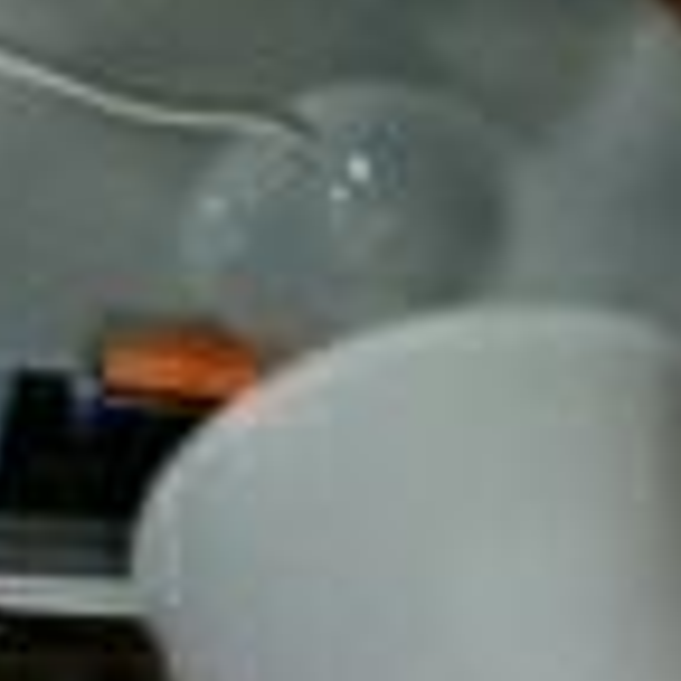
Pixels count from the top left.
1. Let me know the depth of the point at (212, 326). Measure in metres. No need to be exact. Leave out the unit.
0.55
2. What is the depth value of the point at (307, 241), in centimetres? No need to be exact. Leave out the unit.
51
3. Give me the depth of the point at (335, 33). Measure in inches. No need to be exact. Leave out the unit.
19
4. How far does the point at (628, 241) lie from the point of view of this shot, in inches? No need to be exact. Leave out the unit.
22
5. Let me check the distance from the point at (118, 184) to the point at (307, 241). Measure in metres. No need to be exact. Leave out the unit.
0.07
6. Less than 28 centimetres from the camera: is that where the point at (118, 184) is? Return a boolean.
False
